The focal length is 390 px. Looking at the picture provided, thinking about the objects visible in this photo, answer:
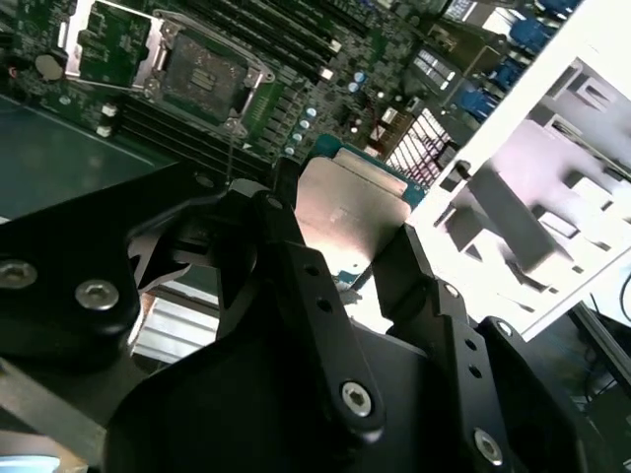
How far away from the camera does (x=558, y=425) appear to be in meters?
0.09

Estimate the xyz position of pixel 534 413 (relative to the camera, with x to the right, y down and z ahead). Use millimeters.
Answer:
(51, 42, 90)

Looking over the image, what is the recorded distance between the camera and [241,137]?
1.164ft

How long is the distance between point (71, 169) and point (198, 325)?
28.9 cm

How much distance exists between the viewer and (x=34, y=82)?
1.069 ft

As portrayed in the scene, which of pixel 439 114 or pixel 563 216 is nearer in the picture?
pixel 439 114

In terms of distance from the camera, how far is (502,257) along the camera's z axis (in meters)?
0.47

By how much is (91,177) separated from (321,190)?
0.25 metres

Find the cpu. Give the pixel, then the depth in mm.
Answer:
[347,209], 140 mm

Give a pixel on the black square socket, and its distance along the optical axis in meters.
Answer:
(201, 73), 0.322 meters

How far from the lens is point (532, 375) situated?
0.10 meters

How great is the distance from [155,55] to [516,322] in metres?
0.54

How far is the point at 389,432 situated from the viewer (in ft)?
0.22

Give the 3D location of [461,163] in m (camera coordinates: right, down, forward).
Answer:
(0.080, -0.039, 0.211)

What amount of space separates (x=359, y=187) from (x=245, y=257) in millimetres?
50

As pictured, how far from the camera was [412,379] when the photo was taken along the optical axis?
3.19 inches

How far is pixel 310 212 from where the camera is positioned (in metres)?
0.14

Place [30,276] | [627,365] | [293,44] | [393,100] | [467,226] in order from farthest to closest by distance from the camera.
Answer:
[627,365] → [467,226] → [393,100] → [293,44] → [30,276]

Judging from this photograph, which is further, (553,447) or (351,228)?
(351,228)
